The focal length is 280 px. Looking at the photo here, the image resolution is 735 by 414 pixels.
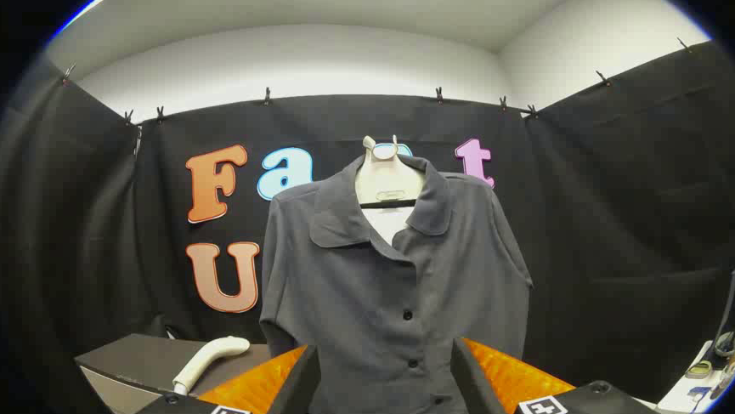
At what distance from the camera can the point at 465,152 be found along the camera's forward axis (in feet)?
4.000

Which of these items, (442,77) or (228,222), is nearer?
(228,222)

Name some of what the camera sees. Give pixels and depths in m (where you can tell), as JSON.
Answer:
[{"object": "mannequin form", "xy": [388, 176], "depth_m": 0.508}, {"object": "grey box", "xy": [129, 363]}]

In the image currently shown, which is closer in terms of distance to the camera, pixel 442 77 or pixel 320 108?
pixel 320 108

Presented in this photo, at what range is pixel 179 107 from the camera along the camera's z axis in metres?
1.265

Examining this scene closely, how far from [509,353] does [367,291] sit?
0.299 metres

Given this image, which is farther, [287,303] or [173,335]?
[173,335]

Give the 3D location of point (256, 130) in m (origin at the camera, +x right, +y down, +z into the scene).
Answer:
(-0.520, -0.420, 1.191)

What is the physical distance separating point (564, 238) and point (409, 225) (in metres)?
1.108

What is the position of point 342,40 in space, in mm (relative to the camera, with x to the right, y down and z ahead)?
(-192, -1327, 1586)

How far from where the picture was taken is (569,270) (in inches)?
41.30

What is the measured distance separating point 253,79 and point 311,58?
1.288ft

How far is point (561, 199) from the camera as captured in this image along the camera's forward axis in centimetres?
115.0

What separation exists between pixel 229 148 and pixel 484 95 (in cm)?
163.9

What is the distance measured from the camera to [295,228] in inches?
17.95

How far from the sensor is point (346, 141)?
1211mm

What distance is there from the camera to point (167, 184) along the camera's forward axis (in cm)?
109.0

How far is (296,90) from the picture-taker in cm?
137.9
